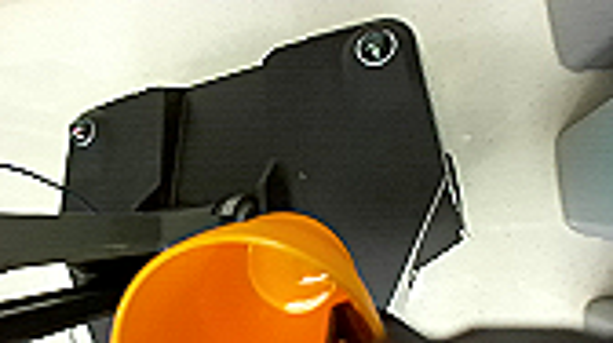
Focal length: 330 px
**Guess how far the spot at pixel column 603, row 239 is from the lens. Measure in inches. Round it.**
Approx. 22 inches.

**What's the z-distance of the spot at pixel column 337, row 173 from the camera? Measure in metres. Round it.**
Approx. 0.43 metres.

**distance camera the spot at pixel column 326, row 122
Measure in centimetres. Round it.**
Approx. 46 centimetres.

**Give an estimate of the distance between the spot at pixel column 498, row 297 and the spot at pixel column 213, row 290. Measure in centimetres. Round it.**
Approx. 66 centimetres.

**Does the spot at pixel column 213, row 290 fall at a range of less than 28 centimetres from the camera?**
Yes.

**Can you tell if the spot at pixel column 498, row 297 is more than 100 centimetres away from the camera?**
No.

